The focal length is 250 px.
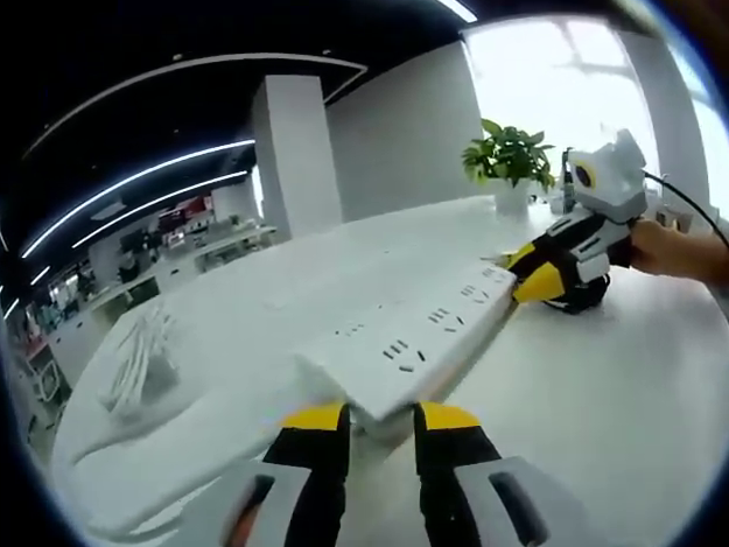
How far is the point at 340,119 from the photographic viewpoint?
10.422 ft

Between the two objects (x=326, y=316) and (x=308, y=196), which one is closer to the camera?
(x=326, y=316)

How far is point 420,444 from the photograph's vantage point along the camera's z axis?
71 millimetres

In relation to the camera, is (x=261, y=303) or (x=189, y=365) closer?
(x=189, y=365)

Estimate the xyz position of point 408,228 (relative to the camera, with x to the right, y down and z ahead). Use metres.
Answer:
(0.123, -0.129, 0.678)

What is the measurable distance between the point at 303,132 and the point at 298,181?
0.625 meters

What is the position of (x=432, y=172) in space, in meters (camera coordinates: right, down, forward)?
(0.733, -1.132, 2.497)

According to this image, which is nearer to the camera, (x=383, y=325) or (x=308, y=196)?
(x=383, y=325)

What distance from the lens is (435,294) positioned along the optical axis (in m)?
0.184

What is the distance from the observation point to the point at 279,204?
2648 mm

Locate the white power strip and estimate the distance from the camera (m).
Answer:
(414,344), 0.134 m

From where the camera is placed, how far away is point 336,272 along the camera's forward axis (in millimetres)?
415

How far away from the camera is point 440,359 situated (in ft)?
0.404

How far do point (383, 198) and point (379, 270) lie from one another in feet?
9.701

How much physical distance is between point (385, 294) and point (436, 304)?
124 mm

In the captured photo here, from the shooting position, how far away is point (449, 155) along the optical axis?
2.262m

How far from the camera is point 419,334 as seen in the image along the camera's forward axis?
0.142m

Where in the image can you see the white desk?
[622,393]

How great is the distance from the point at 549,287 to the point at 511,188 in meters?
0.727

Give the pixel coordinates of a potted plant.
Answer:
(511, 160)
